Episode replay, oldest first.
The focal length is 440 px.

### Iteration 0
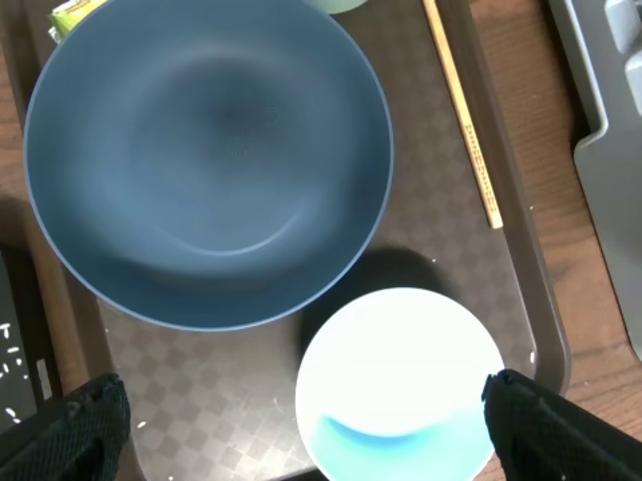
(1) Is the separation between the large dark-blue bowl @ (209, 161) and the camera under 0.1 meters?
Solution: no
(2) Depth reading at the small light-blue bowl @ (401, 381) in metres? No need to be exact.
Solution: 0.28
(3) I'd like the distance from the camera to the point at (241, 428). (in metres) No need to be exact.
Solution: 0.27

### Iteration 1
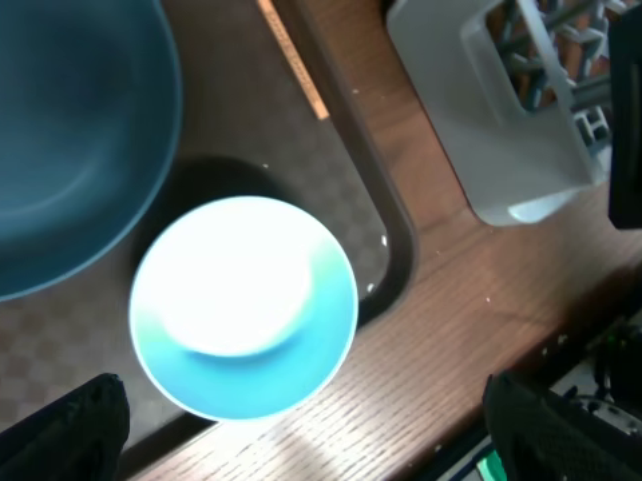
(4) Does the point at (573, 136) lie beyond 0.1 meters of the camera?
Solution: yes
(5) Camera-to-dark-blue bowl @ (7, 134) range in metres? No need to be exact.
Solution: 0.23

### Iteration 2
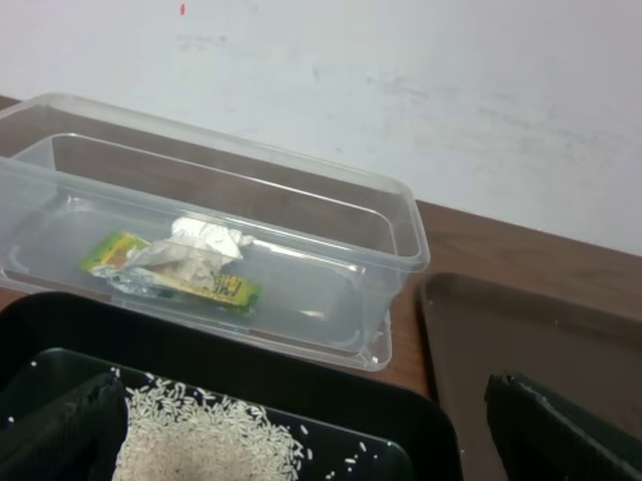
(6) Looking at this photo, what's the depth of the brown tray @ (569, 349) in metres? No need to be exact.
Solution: 0.42
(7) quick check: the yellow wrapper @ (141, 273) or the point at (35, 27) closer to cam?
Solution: yellow wrapper @ (141, 273)
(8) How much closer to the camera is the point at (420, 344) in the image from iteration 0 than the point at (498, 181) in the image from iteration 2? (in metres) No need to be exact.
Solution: 0.33
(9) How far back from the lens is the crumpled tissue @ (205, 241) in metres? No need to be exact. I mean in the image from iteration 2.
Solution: 0.28
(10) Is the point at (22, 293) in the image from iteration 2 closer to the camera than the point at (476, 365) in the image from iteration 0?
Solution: no
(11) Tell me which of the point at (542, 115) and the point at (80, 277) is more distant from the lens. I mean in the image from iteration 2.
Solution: point at (542, 115)
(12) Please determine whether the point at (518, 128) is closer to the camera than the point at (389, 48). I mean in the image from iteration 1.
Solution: yes
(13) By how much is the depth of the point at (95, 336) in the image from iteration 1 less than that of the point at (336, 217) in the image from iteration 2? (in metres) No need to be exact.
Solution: 0.16
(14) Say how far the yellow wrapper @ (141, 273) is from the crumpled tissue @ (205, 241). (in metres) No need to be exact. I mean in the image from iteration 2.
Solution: 0.06
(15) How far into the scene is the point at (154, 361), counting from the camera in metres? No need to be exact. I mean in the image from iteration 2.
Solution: 0.27
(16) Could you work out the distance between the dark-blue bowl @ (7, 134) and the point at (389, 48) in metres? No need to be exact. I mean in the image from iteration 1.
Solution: 0.24
